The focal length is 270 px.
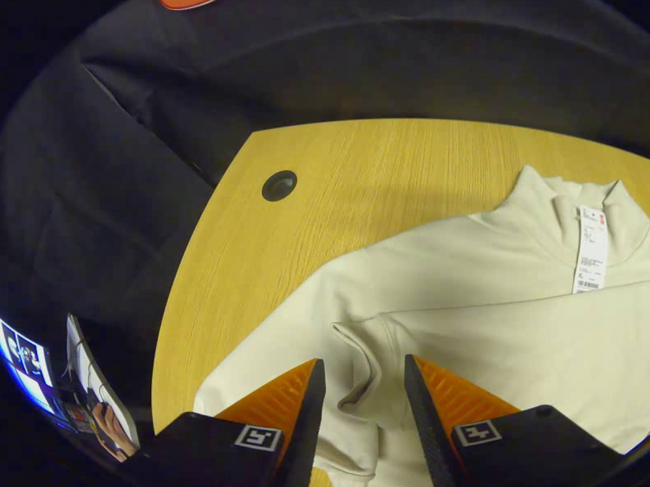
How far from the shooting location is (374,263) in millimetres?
247

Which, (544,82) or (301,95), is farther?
(301,95)

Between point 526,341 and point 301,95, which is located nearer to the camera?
point 526,341

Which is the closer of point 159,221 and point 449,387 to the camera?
point 449,387

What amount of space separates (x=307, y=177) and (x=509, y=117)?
1.042 feet

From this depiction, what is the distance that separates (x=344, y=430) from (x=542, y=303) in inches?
8.43

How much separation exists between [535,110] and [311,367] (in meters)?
0.433

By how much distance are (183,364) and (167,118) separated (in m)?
0.558

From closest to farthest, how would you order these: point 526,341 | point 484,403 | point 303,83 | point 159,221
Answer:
point 484,403, point 526,341, point 303,83, point 159,221

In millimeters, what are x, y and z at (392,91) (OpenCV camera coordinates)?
(86, -250, 309)

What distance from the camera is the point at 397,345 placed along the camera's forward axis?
20.3 centimetres

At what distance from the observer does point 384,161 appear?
0.315m

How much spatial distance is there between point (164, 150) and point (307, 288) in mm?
533

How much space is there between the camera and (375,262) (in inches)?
9.72

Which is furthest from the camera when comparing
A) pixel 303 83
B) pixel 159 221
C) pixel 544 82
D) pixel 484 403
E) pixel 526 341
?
pixel 159 221

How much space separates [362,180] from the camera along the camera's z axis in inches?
12.34

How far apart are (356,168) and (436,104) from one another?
0.549ft

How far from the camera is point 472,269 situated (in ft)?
0.682

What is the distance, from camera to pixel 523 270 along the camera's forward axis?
0.611 ft

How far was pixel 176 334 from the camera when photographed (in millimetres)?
316

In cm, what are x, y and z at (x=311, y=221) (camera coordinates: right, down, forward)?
(-1.7, -3.0, 31.2)

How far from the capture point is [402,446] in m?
0.152

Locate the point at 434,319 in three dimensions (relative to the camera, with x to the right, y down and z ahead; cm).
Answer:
(9.2, 7.4, 20.2)
